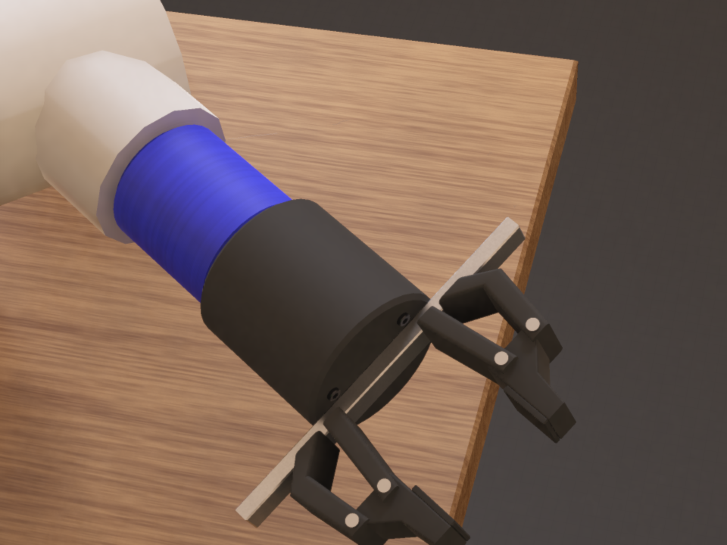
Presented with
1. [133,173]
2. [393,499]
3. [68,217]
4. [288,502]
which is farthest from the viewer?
[68,217]

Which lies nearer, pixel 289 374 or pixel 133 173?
pixel 289 374

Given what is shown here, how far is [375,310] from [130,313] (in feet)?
0.841

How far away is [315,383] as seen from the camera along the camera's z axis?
56.4 centimetres

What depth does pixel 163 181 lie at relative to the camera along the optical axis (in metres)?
0.609

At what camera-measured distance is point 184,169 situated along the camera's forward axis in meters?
0.609

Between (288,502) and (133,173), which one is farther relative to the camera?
(288,502)

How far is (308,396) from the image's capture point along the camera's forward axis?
1.863 feet

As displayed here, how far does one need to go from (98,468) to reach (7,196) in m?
0.136

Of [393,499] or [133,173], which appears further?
[133,173]

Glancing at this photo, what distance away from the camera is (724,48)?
202.6 cm

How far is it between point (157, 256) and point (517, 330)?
0.133 metres

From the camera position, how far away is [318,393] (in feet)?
1.859

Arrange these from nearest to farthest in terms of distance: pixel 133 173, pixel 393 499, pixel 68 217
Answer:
pixel 393 499, pixel 133 173, pixel 68 217

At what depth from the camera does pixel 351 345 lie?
56.2cm

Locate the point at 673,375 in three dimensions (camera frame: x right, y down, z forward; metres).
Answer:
(0.299, 0.099, 1.670)

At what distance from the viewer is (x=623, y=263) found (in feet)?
5.844

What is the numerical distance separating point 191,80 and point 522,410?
0.408 metres

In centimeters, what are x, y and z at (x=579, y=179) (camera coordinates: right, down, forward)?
(23.4, -10.1, 187.5)

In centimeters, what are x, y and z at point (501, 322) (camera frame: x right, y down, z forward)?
(6.2, 2.3, 77.9)

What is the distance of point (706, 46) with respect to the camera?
202.9 cm

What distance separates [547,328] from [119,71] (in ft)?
0.621

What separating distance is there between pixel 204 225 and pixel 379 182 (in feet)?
0.861
